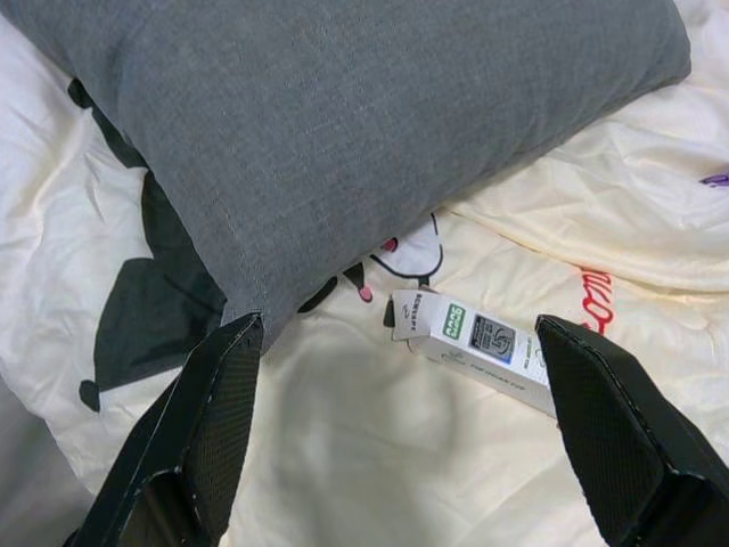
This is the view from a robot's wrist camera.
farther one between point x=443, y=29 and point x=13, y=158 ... point x=13, y=158
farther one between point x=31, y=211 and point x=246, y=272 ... point x=31, y=211
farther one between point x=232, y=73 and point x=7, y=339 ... point x=7, y=339
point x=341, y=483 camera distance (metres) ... 0.232
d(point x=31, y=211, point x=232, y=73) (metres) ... 0.157
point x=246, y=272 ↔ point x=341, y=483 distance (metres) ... 0.127
